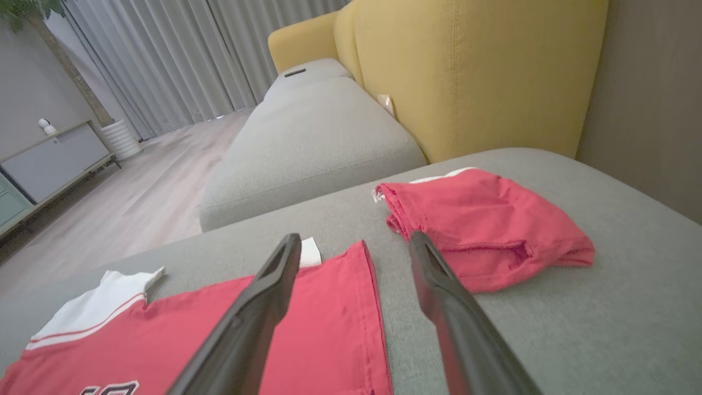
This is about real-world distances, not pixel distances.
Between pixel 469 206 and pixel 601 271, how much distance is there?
0.393 ft

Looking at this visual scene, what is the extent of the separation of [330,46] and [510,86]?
2.388 metres

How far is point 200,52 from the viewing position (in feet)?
10.031

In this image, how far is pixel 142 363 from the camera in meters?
0.247

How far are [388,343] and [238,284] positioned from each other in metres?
0.172

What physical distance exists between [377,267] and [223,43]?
3.763 meters

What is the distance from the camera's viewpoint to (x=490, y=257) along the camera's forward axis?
0.228 metres

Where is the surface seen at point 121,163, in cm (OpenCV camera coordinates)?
(-241.6, -59.0, 278.0)

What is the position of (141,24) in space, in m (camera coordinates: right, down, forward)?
(-2.312, -2.143, 2.852)

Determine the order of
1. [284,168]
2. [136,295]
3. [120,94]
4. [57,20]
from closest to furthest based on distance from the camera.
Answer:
[136,295] < [284,168] < [57,20] < [120,94]

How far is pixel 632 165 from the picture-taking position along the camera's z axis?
0.487 meters

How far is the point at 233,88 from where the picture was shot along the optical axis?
10.884 feet

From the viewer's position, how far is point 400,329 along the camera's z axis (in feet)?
0.719

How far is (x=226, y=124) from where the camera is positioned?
9.651 feet

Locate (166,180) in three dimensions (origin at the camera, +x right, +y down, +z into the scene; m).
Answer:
(-1.324, -0.276, 1.919)

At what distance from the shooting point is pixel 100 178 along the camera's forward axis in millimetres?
2512

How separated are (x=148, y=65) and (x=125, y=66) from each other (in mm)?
264

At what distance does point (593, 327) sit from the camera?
0.622ft

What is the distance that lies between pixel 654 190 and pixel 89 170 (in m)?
3.331

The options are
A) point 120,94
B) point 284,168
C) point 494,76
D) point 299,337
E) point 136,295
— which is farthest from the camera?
point 120,94

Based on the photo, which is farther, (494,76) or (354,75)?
(354,75)

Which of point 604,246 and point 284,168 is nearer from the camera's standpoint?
point 604,246

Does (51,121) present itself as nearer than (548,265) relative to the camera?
No
